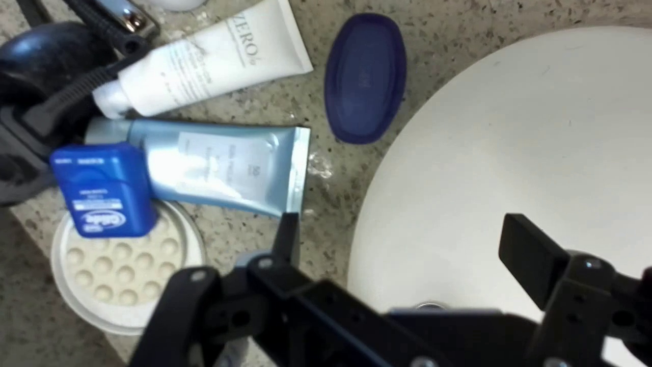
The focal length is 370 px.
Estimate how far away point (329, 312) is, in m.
0.087
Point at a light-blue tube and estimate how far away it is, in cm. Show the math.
Position in the image: (219, 165)
Opposite edges: (194, 203), (198, 123)
Apparent size = sqrt((198 - 194)^2 + (203 - 123)^2) = 80 px
Actual size: about 4.5 cm
Depth = focal length * actual size / apparent size = 370 * 4.5 / 80 = 20.8 cm
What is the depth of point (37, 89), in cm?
18.2
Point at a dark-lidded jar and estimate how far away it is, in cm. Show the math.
Position in the image: (364, 79)
Opposite edges: (324, 77), (406, 80)
Apparent size = sqrt((406 - 324)^2 + (80 - 77)^2) = 82 px
Actual size: about 3.5 cm
Depth = focal length * actual size / apparent size = 370 * 3.5 / 82 = 15.8 cm
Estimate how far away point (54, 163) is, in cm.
18.1
